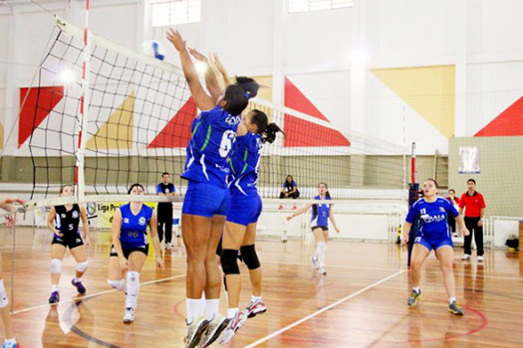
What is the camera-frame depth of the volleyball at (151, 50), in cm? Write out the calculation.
Edges: (141, 45), (165, 54)
Actual size parallel to the image plane ≈ 24.7 cm
Size in the image = √((165 − 141)² + (54 − 45)²) = 26 px
Focal length ≈ 530 px
Distance = focal length × actual size ÷ size in the image = 530 × 24.7 ÷ 26 = 503.5 cm
